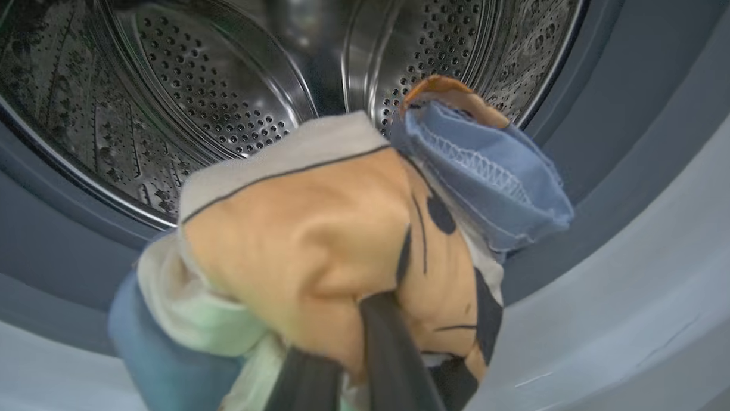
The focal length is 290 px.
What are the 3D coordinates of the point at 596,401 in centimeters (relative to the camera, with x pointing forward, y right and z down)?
(14.7, 11.9, 10.0)

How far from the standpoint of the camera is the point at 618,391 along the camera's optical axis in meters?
0.144

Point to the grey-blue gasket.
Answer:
[612,101]

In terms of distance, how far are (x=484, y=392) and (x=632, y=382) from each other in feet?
0.238

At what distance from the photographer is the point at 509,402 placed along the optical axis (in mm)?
153

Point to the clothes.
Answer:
(314, 232)

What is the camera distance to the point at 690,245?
0.114m

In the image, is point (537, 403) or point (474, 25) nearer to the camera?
point (537, 403)

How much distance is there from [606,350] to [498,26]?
40.5 centimetres

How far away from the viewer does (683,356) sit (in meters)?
0.133

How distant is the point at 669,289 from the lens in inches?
4.97

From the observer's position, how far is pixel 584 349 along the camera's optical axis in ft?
0.463

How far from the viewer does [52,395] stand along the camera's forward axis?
0.414 feet

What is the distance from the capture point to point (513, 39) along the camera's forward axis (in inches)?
14.40

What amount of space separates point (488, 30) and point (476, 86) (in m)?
0.073

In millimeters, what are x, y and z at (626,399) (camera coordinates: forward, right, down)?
(146, 135, 101)

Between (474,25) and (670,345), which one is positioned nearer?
(670,345)
